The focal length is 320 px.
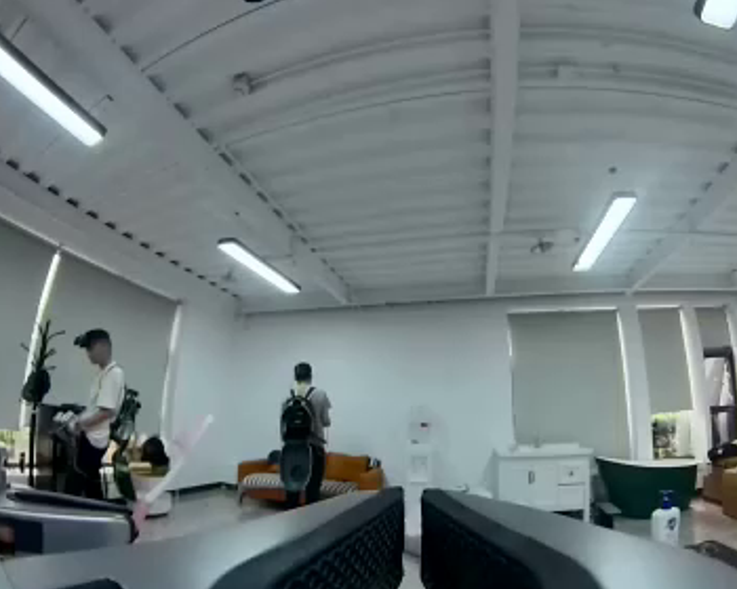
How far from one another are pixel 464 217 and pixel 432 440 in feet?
8.35

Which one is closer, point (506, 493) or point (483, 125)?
point (483, 125)

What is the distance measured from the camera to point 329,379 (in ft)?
13.45

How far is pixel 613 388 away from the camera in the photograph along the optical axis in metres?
3.10

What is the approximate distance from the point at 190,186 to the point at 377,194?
5.129ft

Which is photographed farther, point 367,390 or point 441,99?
point 367,390

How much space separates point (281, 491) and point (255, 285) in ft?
8.79

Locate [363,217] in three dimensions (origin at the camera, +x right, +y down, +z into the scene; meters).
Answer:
(-0.053, -0.681, 2.809)

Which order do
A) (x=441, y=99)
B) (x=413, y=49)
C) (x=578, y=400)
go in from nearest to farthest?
(x=413, y=49)
(x=441, y=99)
(x=578, y=400)

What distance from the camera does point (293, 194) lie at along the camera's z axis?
2.58 meters

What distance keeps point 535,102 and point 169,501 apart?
470.4cm

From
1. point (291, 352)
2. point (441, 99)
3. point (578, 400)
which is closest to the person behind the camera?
point (441, 99)

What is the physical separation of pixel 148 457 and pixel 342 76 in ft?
13.40

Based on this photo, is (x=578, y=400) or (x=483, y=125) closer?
(x=483, y=125)

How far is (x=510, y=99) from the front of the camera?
139.2 cm

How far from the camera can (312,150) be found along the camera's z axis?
2118 mm

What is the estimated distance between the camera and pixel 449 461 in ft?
10.88

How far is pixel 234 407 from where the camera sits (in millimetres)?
4365

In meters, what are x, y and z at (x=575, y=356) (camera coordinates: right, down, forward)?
(2.568, 0.736, 3.377)

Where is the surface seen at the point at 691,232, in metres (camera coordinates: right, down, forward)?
(2.867, -0.665, 2.007)

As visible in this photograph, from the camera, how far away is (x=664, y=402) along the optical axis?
9.266ft

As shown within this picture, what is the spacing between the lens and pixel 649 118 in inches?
55.22

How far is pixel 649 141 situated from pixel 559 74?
895mm
